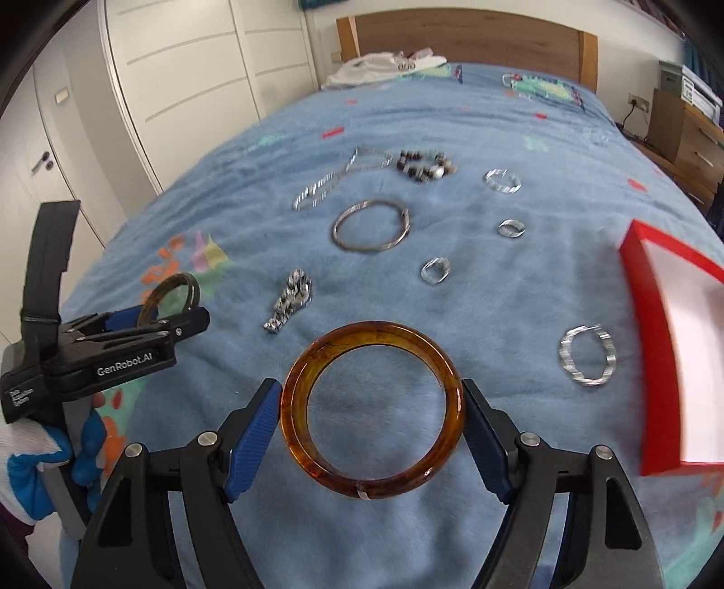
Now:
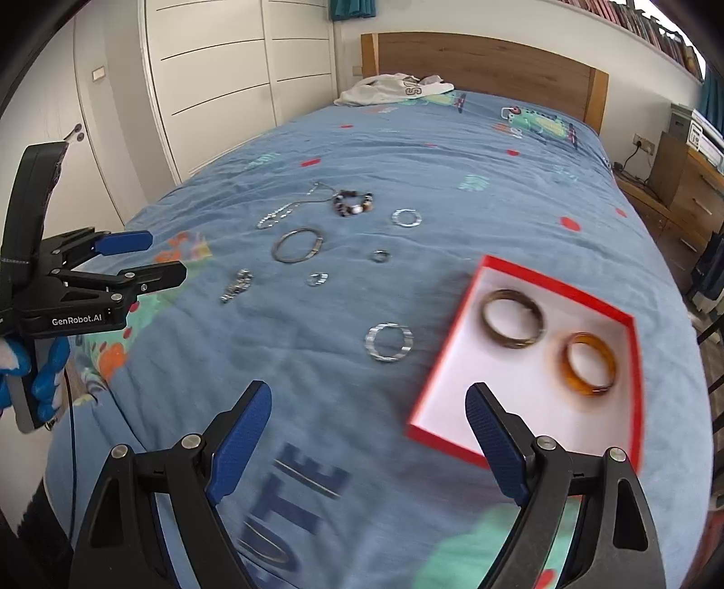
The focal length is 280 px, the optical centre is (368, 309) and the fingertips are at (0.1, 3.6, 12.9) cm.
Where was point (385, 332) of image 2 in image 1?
[579, 341]
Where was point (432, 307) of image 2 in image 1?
[608, 295]
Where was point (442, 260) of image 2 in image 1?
[580, 231]
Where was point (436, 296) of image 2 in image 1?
[603, 278]
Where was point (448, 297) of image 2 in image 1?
[615, 278]
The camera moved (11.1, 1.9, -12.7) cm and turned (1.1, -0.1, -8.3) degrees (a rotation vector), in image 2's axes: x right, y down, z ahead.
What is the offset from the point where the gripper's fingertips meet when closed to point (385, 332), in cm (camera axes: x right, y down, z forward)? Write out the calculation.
Same point in image 1: (579, 341)
Lens distortion: too large to triangulate
Depth by eye ≈ 26.2 cm
Right of the camera = (x - centre x) · depth / focal length = (385 - 368) · 26.2 / 280 = 1.6 cm
Down from the camera = (y - centre y) · depth / focal length = (332 - 309) · 26.2 / 280 = 2.2 cm
Offset = (right, down, depth) - fingertips = (1.6, 2.2, 26.2) - (0.1, 3.6, 12.9) = (1.5, -1.4, 13.3) cm
Between the fingers? no
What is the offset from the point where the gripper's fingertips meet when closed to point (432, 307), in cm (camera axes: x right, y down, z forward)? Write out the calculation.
Same point in image 1: (608, 295)
Lens distortion: too large to triangulate
Depth by eye ≈ 27.4 cm
Right of the camera ≈ 6.4 cm
Down from the camera ≈ -0.1 cm
Offset = (right, down, depth) - fingertips = (6.4, -0.1, 27.4) - (0.1, 3.6, 12.9) = (6.3, -3.7, 14.5) cm
Between the fingers? no
